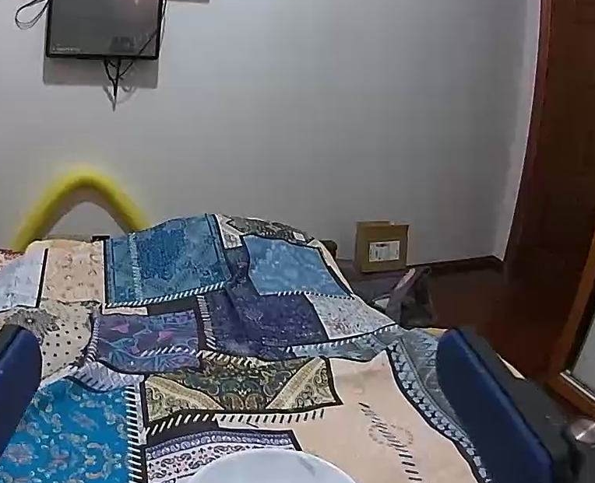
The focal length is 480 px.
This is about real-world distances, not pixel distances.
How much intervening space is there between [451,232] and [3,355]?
8.201ft

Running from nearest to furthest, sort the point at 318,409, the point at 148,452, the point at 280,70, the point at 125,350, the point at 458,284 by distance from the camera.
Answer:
the point at 148,452
the point at 318,409
the point at 125,350
the point at 280,70
the point at 458,284

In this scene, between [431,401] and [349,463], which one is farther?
[431,401]

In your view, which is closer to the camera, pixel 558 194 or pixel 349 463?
pixel 349 463

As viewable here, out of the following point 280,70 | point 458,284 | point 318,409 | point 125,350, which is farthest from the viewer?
point 458,284

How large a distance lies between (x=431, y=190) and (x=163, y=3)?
149.5 centimetres

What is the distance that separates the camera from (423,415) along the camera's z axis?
0.563 m

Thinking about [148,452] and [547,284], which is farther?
[547,284]

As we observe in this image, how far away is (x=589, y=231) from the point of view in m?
1.927

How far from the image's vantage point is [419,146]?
7.034 feet

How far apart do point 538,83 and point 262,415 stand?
7.672 feet

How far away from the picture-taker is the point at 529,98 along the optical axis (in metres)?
2.277

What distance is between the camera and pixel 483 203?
245.6 cm

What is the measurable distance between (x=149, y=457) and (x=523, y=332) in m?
1.982

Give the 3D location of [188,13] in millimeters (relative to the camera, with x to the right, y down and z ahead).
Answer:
(-378, -816, 1545)

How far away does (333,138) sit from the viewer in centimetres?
195.6

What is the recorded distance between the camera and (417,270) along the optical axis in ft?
6.130

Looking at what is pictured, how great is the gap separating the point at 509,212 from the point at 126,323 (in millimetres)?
2294

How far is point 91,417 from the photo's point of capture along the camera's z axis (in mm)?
498

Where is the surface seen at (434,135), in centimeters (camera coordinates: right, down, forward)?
(65.2, -48.4, 215.8)

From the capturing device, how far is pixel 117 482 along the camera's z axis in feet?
1.363

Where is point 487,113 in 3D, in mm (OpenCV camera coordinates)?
(983, -625, 2254)

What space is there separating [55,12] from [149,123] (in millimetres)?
530
